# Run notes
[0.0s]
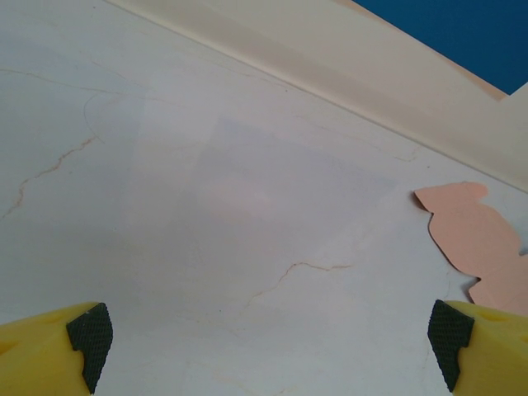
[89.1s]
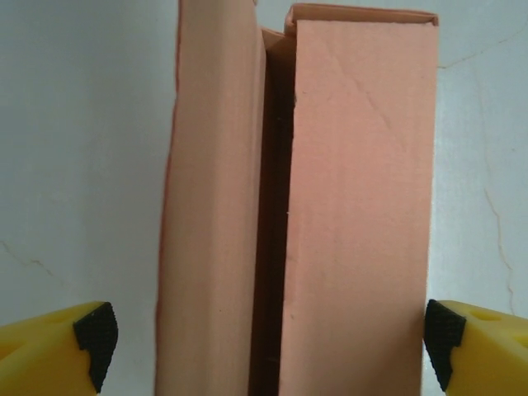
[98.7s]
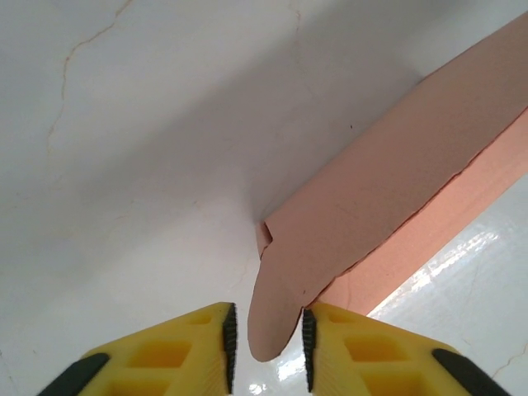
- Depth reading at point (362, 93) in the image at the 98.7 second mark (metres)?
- It's roughly 0.217 m from the lens.
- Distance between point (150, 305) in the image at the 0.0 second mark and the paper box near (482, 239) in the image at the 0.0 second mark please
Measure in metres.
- Close to 0.483 m.
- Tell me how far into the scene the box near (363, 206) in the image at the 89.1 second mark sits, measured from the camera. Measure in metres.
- Maybe 0.088 m.
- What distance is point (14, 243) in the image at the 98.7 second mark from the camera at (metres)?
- Its depth is about 0.215 m.
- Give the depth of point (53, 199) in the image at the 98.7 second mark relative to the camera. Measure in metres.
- The depth is 0.215 m.
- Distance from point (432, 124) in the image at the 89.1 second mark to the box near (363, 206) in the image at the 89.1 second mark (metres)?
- Around 0.029 m.
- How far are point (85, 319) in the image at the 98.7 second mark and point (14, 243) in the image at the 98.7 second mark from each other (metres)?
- Looks like 0.069 m.
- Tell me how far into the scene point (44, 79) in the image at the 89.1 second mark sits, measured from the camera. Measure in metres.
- About 0.191 m.
